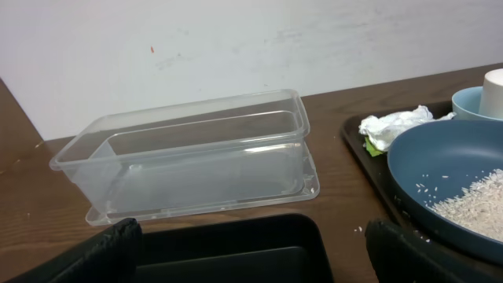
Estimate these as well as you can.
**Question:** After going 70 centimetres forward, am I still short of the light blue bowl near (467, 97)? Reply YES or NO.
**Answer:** NO

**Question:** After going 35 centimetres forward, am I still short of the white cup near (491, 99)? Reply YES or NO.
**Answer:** NO

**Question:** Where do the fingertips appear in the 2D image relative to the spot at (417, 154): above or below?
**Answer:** In the 2D image, the fingertips are below the spot at (417, 154).

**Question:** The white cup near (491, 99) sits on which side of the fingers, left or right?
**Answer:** It's right for the white cup near (491, 99).

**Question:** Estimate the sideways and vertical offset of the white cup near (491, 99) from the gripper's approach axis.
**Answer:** In the tool frame, pointing the fingers straight at the white cup near (491, 99) calls for a shift of 30.9 centimetres right and 2.3 centimetres down.

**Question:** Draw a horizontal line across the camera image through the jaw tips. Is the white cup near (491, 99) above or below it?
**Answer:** The white cup near (491, 99) appears above the jaw tips in the camera image.

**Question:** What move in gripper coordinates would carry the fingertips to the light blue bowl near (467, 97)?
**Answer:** Go 32.4 centimetres right, 3.5 centimetres down and 30.4 centimetres forward.

